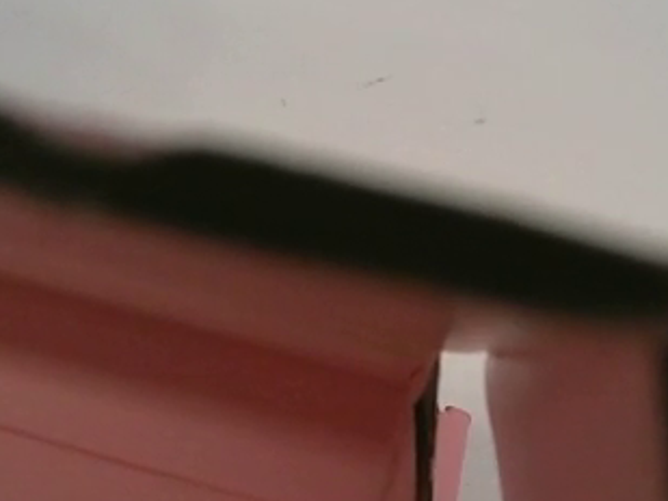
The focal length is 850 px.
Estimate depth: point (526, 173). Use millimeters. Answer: Point (526, 173) sits about 265 millimeters away.
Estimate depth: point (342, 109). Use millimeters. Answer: Point (342, 109) sits about 281 millimeters away.
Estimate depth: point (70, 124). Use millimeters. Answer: Point (70, 124) sits about 256 millimeters away.
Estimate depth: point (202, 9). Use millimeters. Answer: Point (202, 9) sits about 322 millimeters away.
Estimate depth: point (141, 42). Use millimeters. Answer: Point (141, 42) sits about 298 millimeters away.
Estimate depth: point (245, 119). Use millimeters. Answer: Point (245, 119) sits about 269 millimeters away.
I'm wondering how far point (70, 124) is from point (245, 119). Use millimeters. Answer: About 51 millimeters apart.
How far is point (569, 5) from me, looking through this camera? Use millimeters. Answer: 370 millimeters, roughly.
